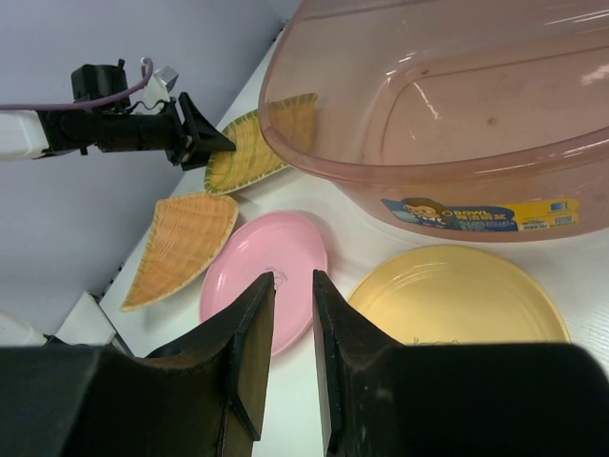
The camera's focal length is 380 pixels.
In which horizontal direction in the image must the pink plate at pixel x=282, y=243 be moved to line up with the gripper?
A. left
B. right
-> B
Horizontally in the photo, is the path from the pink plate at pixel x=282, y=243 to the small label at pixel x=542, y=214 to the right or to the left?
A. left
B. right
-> B
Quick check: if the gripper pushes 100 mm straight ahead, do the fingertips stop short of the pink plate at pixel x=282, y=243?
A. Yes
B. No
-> A
